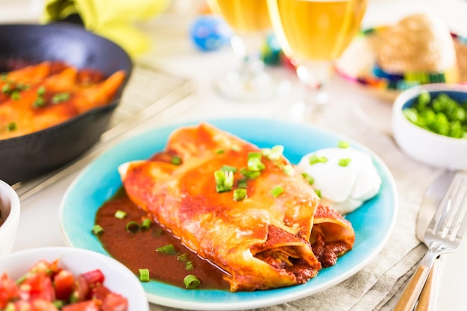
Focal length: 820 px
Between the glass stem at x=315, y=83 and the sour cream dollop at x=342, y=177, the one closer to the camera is the sour cream dollop.
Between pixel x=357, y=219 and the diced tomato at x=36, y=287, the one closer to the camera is the diced tomato at x=36, y=287.
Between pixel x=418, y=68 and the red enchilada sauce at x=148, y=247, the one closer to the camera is the red enchilada sauce at x=148, y=247.
